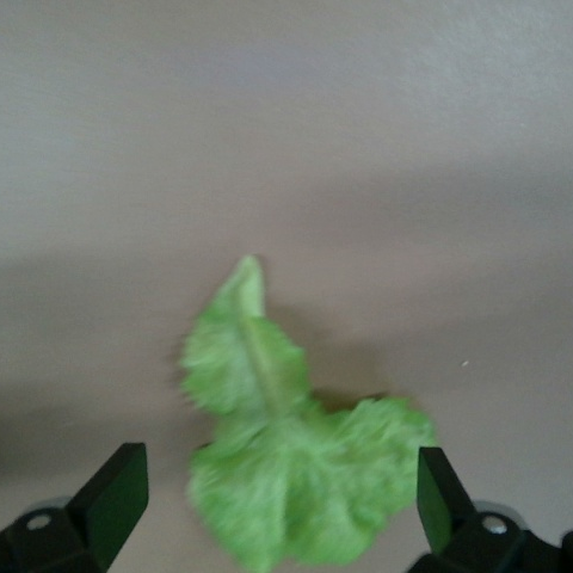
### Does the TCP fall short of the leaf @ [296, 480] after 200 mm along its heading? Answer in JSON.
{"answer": false}

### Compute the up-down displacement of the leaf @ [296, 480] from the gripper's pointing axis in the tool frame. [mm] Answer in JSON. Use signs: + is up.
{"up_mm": -44}

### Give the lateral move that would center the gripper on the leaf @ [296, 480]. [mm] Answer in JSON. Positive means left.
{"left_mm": -1}

